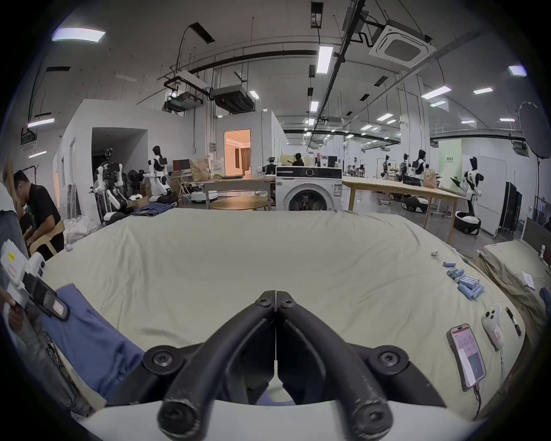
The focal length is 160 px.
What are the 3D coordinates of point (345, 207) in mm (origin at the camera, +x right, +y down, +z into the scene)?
(654, -125, 1430)

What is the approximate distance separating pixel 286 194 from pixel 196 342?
1307 mm

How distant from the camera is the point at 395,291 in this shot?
0.309m

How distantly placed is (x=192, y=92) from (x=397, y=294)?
7133 mm

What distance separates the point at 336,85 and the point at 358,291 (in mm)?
9156

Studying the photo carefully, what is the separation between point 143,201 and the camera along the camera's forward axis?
2.525 meters

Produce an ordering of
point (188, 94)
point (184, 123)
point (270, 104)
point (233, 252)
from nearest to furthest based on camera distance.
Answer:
point (233, 252), point (188, 94), point (184, 123), point (270, 104)

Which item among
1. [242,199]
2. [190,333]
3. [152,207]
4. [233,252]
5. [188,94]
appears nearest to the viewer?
[190,333]

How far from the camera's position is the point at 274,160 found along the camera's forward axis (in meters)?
2.771

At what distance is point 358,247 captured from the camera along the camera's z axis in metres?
0.534

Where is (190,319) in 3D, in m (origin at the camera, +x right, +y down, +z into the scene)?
(-0.168, 0.197, 0.256)

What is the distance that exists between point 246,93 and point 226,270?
6156mm

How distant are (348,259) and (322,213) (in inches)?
19.93

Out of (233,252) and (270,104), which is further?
(270,104)

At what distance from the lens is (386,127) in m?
6.141

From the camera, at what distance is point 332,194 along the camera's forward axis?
4.468ft

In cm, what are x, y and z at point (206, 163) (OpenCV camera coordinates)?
(-72.8, -60.5, 156.9)

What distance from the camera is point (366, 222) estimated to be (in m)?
0.777

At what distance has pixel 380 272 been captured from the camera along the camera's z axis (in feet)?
1.275

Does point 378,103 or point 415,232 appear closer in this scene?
point 415,232

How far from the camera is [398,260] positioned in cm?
43.2

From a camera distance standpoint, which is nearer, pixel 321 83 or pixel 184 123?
pixel 184 123

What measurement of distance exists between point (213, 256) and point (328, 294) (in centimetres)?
36.1
